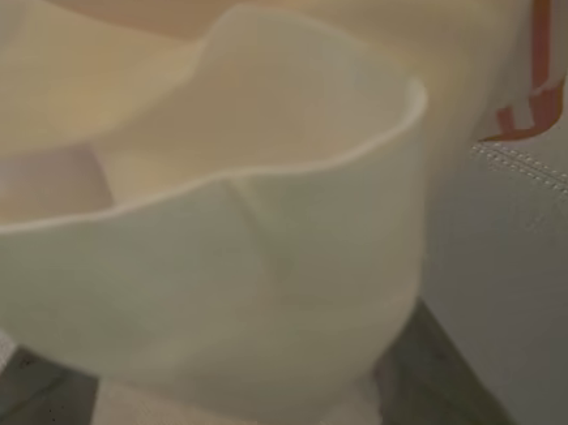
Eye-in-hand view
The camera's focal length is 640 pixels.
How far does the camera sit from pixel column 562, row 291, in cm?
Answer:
42.9
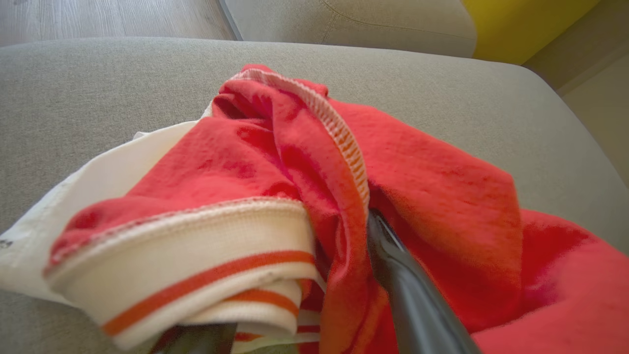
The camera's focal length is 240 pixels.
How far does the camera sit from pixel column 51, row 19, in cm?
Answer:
59.0
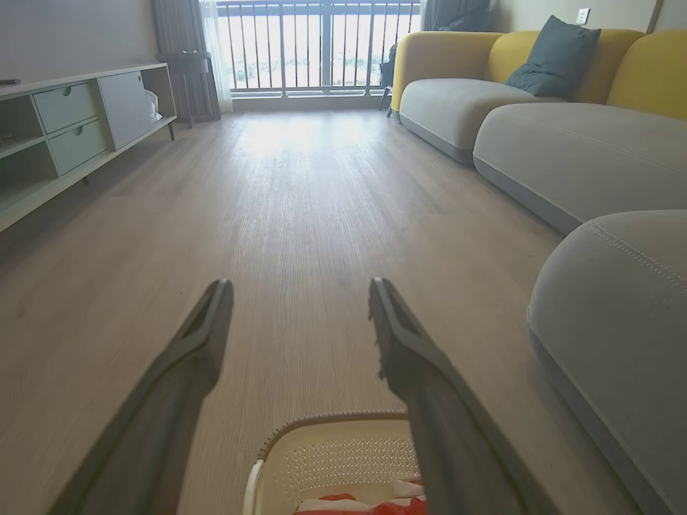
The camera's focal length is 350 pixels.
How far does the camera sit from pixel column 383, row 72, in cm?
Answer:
312.5
